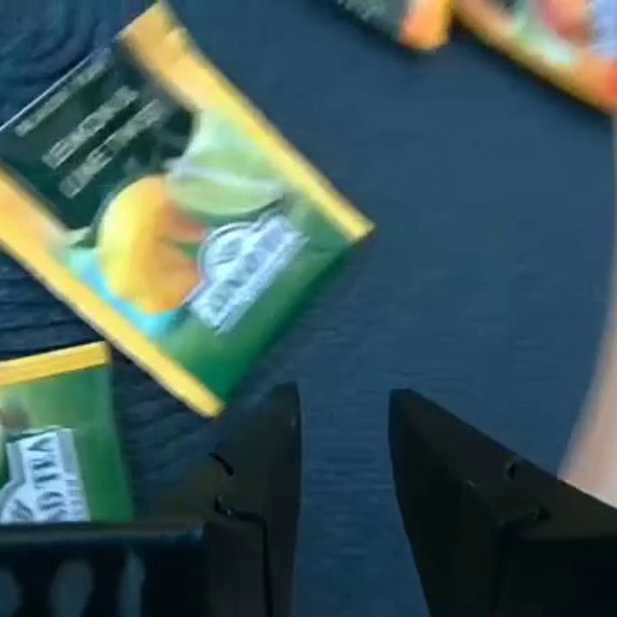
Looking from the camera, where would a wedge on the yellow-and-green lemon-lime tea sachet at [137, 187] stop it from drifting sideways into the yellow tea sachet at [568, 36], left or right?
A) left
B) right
B
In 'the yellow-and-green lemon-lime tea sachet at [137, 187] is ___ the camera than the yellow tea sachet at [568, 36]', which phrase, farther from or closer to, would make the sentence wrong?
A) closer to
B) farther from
B
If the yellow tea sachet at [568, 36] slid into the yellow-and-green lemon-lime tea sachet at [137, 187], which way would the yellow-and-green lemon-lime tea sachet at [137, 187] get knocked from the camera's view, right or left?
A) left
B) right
A
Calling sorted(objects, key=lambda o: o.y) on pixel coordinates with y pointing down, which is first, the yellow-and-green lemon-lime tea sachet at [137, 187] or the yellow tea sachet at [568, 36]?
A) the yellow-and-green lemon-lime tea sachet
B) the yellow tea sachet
B
